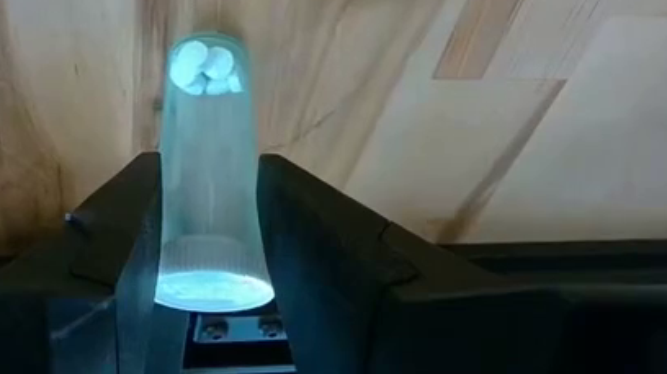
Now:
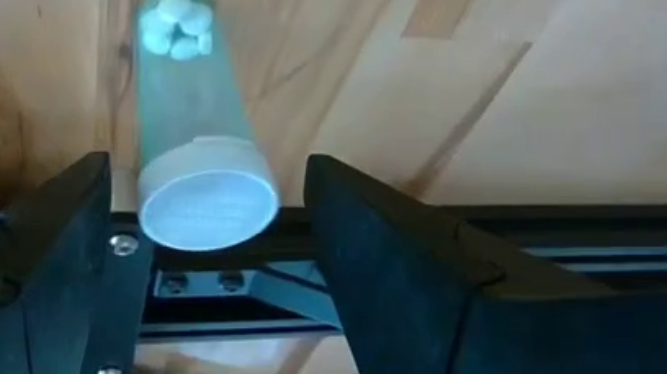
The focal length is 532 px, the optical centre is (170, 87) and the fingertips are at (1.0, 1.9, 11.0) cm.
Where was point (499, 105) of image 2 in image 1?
[537, 140]
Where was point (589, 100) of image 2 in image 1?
[632, 133]
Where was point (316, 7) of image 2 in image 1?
[344, 54]
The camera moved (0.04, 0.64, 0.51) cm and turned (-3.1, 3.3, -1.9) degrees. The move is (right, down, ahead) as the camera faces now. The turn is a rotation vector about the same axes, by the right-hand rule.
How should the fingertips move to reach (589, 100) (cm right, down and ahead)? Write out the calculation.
Same point in image 1: (632, 133)
Lens distortion: small
Without the rotation = (632, 133) rotated by (3.1, -3.3, 1.9) degrees = (578, 117)
Parallax in y = 117 − 100 = 17 px
Pixels from centre = 117 − 87 = 30 px
Depth = (focal length × move down − pixels from centre × move ahead) ÷ parallax = (532 × 0.64 − 30 × 0.51) ÷ 17 = (340.48 − 15.3) ÷ 17 = 325.18 ÷ 17 = 19.1 cm
Right of the camera ≈ 15.3 cm
Down from the camera ≈ 0.5 cm
Offset = (right, down, depth) − fingertips = (15.3, 0.5, 19.1) − (1.0, 1.9, 11.0) = (14.3, -1.4, 8.1) cm
Would closing now pinch that exact spot? no
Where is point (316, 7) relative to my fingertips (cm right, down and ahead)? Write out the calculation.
Same point in image 1: (344, 54)
Lens distortion: small
Without the rotation = (344, 54) rotated by (3.1, -3.3, 1.9) degrees = (313, 31)
Parallax in y = 31 − 7 = 24 px
Pixels from centre = 31 − 87 = -56 px
Depth = (focal length × move down − pixels from centre × move ahead) ÷ parallax = (532 × 0.64 − (-56) × 0.51) ÷ 24 = (340.48 − (-28.56)) ÷ 24 = 369.04 ÷ 24 = 15.4 cm
Right of the camera = (x − centre x) × depth ÷ focal length = (316 − 170) × 15.4 ÷ 532 = 4.2 cm
Down from the camera = (y − centre y) × depth ÷ focal length = (7 − 87) × 15.4 ÷ 532 = -2.3 cm
Offset = (right, down, depth) − fingertips = (4.2, -2.3, 15.4) − (1.0, 1.9, 11.0) = (3.2, -4.2, 4.4) cm
Would closing now pinch that exact spot? no
